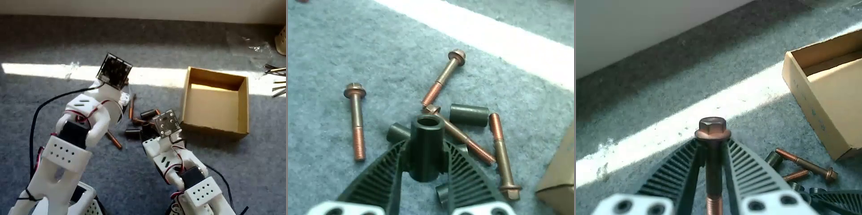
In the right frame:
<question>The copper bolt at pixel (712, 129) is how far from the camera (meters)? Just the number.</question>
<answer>0.117</answer>
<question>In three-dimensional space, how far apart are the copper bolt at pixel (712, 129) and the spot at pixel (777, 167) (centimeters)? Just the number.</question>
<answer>17.1</answer>
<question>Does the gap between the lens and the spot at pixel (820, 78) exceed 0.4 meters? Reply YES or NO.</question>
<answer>NO</answer>
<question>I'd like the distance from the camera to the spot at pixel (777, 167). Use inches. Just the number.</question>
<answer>10.1</answer>
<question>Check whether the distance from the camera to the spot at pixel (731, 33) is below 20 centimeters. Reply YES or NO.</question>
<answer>NO</answer>
